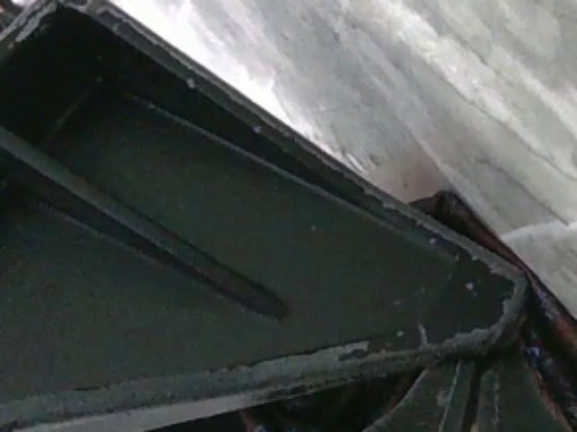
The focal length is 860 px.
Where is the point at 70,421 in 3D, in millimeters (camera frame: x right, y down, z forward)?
(-27, 26, 119)

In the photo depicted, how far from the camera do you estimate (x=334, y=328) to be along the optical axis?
12.5 cm

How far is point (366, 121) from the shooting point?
0.508 feet

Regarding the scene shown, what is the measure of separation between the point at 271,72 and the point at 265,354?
0.290 ft

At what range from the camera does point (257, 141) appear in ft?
0.44

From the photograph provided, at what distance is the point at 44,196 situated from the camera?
0.14 meters

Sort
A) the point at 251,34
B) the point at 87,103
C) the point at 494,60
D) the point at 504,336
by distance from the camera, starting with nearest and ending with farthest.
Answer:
1. the point at 494,60
2. the point at 504,336
3. the point at 87,103
4. the point at 251,34

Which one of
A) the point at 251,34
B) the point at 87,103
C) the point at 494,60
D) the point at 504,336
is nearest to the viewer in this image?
the point at 494,60

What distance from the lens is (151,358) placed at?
4.94 inches

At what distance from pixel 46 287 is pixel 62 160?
0.77 inches

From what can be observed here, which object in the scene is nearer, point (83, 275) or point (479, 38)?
point (479, 38)

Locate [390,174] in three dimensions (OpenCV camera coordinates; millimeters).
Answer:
(19, -8, 164)

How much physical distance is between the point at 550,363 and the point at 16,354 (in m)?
0.08

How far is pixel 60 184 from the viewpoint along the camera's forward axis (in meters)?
0.13

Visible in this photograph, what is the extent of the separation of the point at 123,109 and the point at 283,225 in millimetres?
31

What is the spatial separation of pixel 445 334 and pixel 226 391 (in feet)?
0.10

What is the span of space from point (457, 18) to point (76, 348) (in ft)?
0.23

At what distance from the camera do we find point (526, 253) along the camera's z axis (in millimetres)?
125

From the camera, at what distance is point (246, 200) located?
0.443 ft

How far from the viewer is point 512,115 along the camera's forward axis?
9.7 centimetres

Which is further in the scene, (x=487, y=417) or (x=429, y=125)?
(x=429, y=125)

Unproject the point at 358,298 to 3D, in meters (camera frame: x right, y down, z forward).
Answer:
(0.010, 0.012, 0.127)
